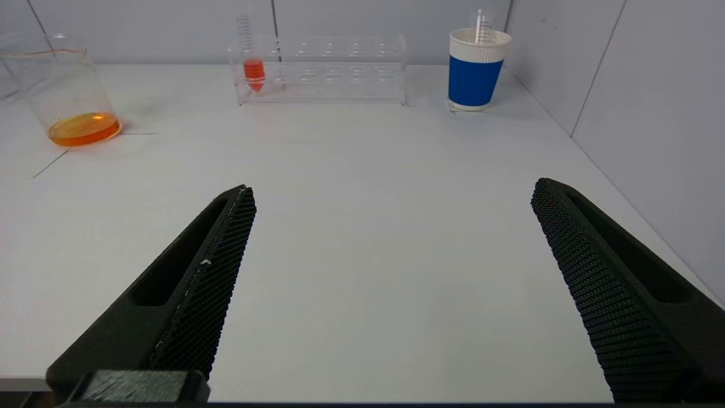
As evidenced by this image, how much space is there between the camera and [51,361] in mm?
219

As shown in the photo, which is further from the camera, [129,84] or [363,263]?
[129,84]

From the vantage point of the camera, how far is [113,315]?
7.4cm

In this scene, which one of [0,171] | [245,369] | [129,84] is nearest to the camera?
[245,369]

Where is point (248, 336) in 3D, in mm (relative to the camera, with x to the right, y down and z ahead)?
(-74, 81, 235)

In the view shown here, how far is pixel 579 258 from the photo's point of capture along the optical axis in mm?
96

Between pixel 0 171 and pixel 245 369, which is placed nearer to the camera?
pixel 245 369

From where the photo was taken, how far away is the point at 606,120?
0.381 metres

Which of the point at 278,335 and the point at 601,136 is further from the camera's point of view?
the point at 601,136

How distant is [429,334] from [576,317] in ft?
0.333

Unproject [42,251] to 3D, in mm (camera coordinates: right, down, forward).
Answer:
(-258, 34, 292)

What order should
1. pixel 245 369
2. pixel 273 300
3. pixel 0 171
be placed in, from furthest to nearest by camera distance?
pixel 0 171 > pixel 273 300 > pixel 245 369

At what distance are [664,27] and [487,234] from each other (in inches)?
9.00

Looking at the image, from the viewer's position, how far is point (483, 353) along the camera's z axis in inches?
8.92

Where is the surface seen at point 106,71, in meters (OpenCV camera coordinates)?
(-0.446, -0.237, 0.630)

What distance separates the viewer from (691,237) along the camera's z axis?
0.927 feet

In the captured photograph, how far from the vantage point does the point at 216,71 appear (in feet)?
2.062

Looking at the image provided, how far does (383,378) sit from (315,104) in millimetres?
397

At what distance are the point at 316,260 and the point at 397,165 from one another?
155mm

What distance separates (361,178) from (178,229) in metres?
0.173

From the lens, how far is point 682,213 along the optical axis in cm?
28.9

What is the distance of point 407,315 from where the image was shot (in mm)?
248

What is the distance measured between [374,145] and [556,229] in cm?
33.2
